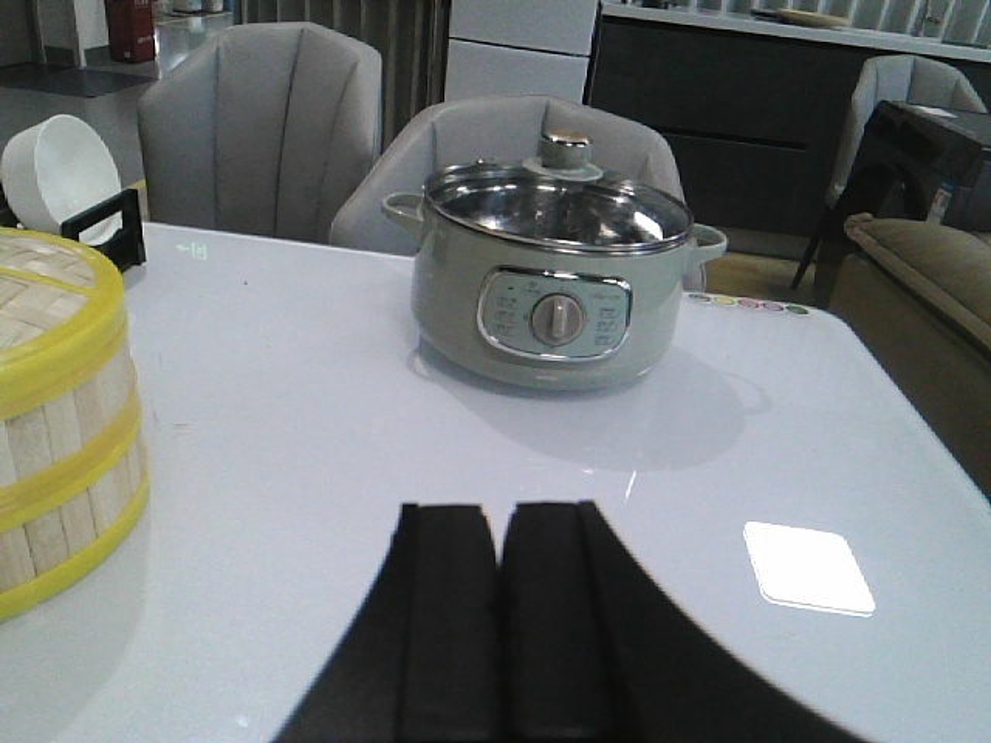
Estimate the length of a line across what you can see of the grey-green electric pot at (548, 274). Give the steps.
Actual span ≈ 18.2 cm
Edges: (546, 387), (556, 174)
Apparent span = √((556 - 546)² + (387 - 174)²) = 213 px
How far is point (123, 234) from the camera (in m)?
0.755
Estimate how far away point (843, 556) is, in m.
0.510
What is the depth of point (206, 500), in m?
0.490
